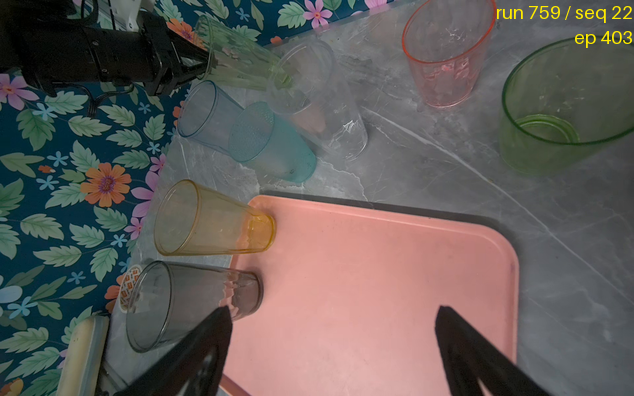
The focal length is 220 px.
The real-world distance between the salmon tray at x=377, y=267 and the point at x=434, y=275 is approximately 63 millimeters.
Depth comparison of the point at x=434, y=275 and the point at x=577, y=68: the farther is the point at x=434, y=275.
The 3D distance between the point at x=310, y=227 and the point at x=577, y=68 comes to 309 millimeters.
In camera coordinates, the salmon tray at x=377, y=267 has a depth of 274 millimeters.
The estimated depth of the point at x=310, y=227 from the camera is 333 millimeters.
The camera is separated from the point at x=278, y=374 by 296 millimeters.
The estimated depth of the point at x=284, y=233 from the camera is 352 millimeters.
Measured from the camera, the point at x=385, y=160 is 310 millimeters away.
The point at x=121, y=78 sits 282 millimeters from the camera.
